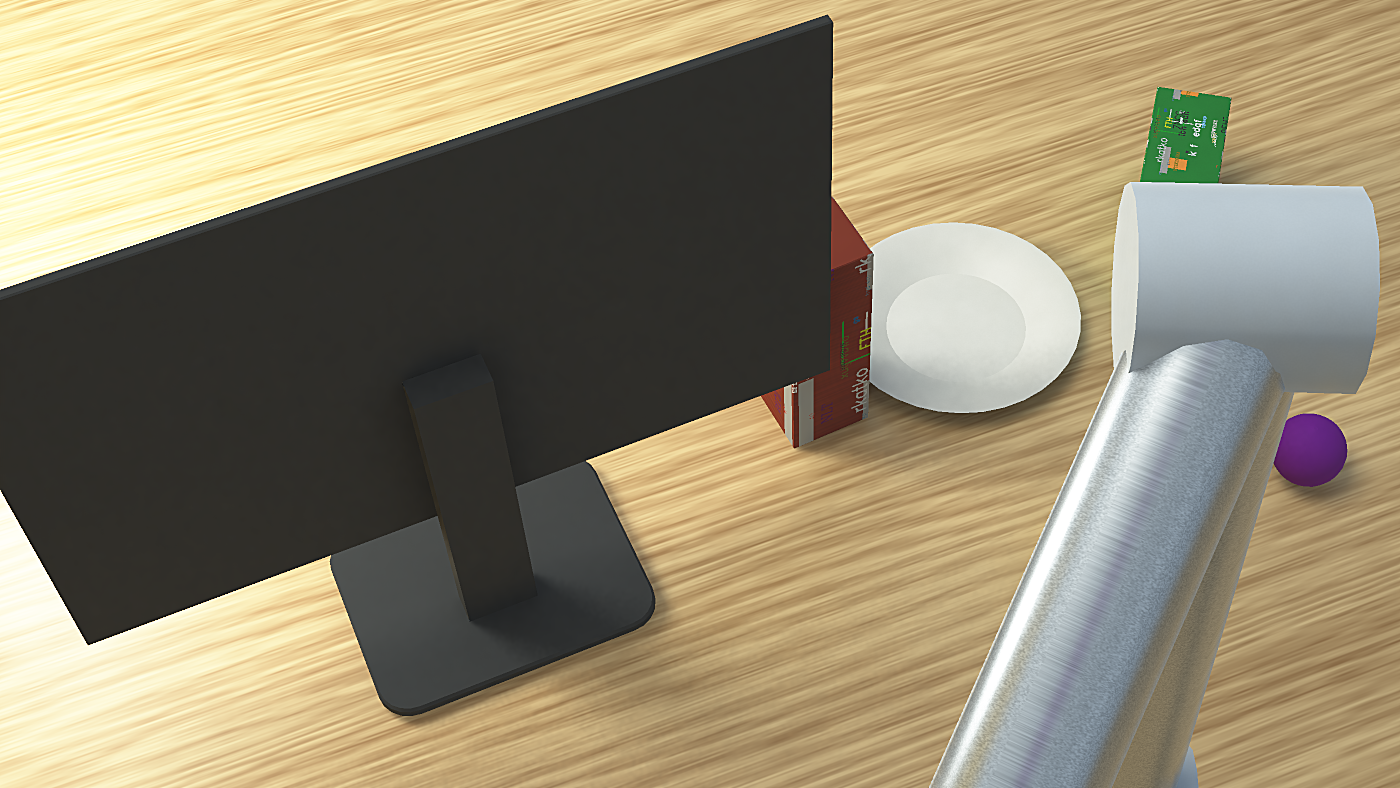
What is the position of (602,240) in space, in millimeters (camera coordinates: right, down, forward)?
(-63, -99, 1324)

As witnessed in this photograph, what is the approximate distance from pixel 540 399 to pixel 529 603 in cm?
20.4

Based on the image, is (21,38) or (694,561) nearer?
(694,561)

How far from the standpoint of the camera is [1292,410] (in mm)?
1643

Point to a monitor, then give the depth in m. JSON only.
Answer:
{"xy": [430, 369], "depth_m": 1.351}

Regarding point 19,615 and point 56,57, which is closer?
point 19,615

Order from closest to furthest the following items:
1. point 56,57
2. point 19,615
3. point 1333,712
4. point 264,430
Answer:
point 264,430 < point 1333,712 < point 19,615 < point 56,57

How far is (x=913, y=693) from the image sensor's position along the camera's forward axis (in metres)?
1.50

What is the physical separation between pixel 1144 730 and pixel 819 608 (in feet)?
1.56

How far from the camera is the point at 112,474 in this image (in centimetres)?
130.1

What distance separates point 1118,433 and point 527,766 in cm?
75.2

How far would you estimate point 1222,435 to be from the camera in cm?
83.1

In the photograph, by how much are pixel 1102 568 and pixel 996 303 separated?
0.91m

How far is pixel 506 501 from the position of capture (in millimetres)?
1450

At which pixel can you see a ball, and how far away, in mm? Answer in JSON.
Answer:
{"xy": [1310, 450], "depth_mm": 1557}

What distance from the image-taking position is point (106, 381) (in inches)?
48.69

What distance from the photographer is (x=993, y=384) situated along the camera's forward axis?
1.66m

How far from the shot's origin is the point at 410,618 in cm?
155.1

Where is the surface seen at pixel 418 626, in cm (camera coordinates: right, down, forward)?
(-21.2, 17.5, 154.7)
